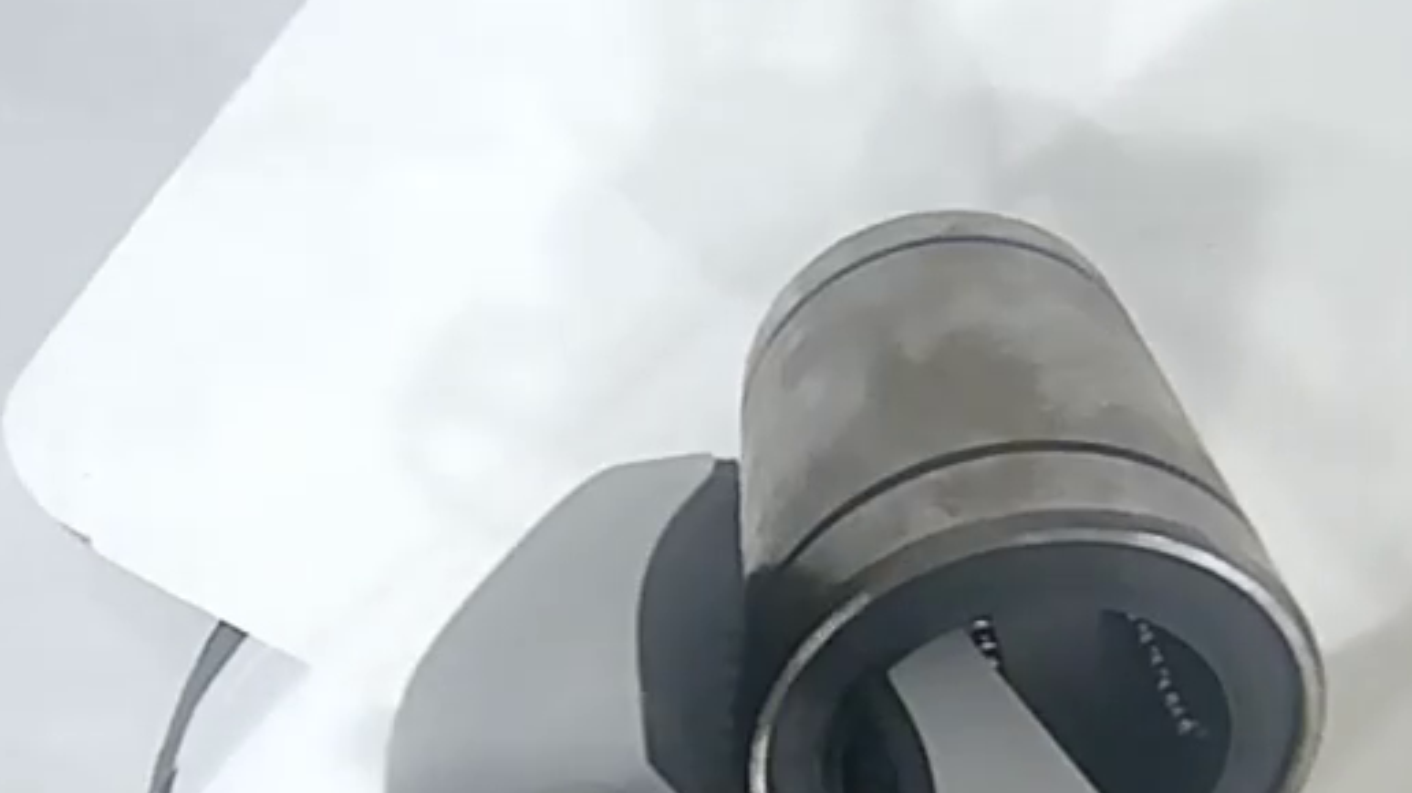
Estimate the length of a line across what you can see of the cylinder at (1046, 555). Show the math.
Real span ≈ 4.8 cm
Endpoints: (750, 576), (1260, 540)
Span in the image = √((1260 - 750)² + (576 - 540)²) = 511 px
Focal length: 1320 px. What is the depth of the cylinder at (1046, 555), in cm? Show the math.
Depth = focal length · real span / span in the image = 1320 · 4.8 / 511 = 12.4 cm
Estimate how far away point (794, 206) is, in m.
0.193
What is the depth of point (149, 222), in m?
0.193
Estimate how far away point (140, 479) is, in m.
0.232
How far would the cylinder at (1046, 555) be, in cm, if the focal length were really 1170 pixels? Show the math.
Depth = focal length · real span / span in the image = 1170 · 4.8 / 511 = 11.0 cm
